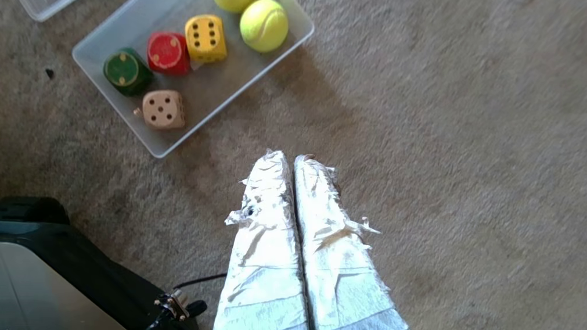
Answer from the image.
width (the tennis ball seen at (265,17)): 6.4 cm
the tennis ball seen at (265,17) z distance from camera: 47.6 cm
